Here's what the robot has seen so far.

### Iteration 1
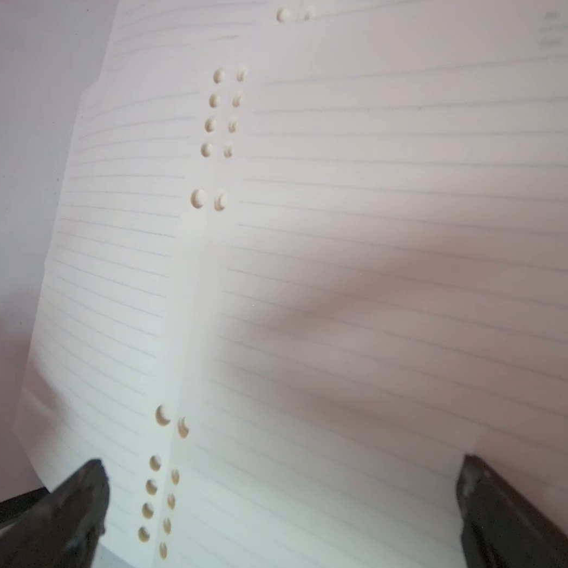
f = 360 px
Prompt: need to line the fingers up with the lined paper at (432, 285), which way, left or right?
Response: right


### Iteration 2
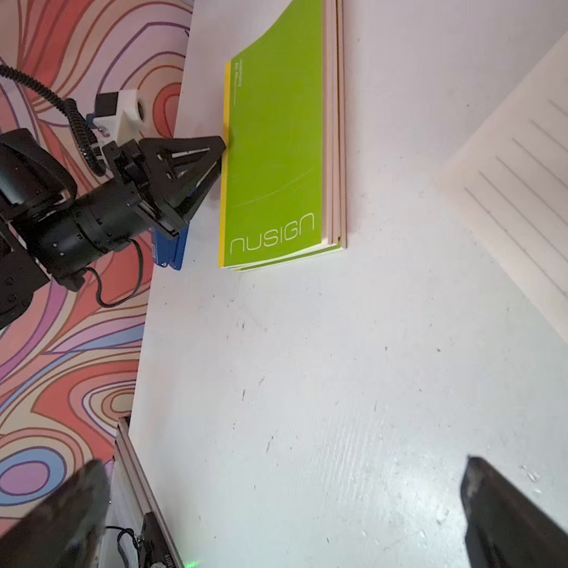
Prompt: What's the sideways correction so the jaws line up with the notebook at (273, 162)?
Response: left: 1.6 centimetres


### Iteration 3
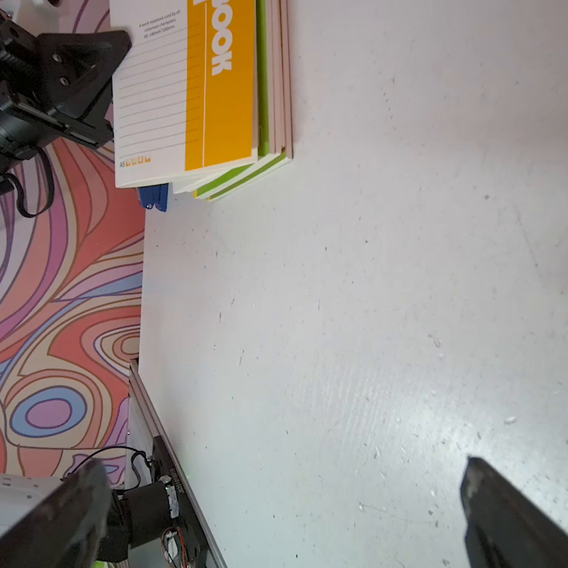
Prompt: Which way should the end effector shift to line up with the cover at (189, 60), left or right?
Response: left

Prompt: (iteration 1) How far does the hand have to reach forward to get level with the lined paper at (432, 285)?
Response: ~3.4 centimetres

